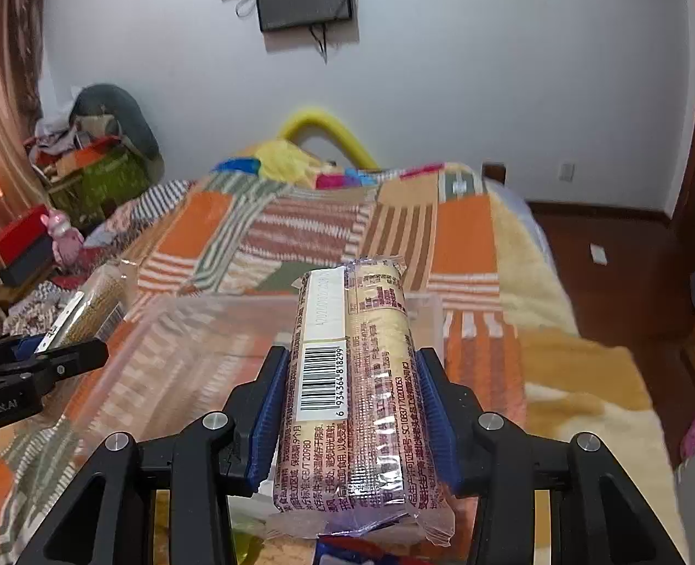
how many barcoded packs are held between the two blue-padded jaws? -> just one
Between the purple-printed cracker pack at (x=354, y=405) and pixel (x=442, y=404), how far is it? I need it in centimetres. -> 2.6
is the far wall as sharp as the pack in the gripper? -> No, the wall and background look softer than the pack up front.
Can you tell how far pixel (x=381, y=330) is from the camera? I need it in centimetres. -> 11.7
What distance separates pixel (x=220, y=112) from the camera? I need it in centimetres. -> 141.9
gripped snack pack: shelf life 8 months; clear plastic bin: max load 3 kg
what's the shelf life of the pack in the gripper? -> 8 months
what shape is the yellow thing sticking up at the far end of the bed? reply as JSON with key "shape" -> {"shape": "curved arch"}
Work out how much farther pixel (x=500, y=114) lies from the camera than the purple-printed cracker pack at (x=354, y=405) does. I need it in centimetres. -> 120.2
